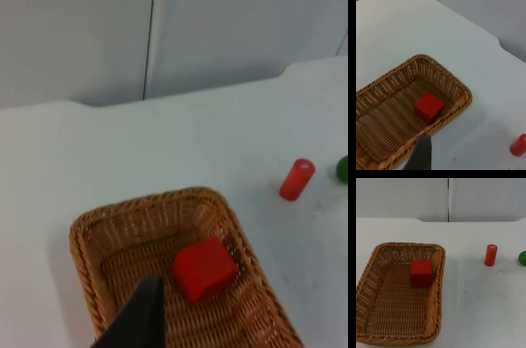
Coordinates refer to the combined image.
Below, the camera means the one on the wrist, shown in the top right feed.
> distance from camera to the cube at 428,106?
474 millimeters
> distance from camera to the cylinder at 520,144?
432 millimeters
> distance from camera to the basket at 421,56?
559 millimeters
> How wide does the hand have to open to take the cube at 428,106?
54 millimeters
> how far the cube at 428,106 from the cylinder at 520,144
199 millimeters
